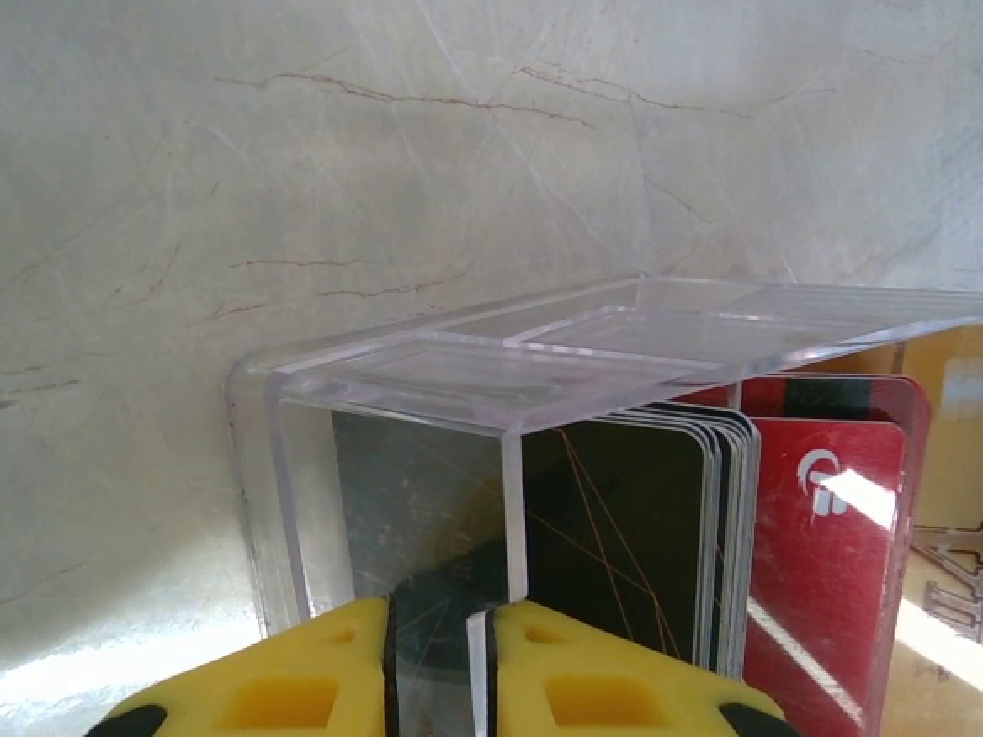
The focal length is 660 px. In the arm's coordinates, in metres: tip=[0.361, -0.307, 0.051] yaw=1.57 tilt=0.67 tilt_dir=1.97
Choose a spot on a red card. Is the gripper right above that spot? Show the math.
Red card: pixel (832, 527)
Going straight down, the gripper lands at: (440, 635)
Error right in the picture ≈ 0.051 m
Error up in the picture ≈ 0.012 m
Picture right, in the arm's axes = (cos(yaw), sin(yaw)) = (cos(1.57), sin(1.57)) = (0.001, 1.000)
Picture up, in the arm's axes = (-sin(yaw), cos(yaw)) = (-1.000, 0.001)
Move = error right × picture right + error up × picture up = 0.051 × (0.001, 1.000) + 0.012 × (-1.000, 0.001) = (-0.012, 0.051) m
New position = tip + move = (0.361, -0.307) + (-0.012, 0.051) = (0.349, -0.256) m
Length of the move = √((-0.012)² + 0.051²) = 0.052 m
Lined up (within 0.02 m)? 0.052 ≥ 0.02, so no
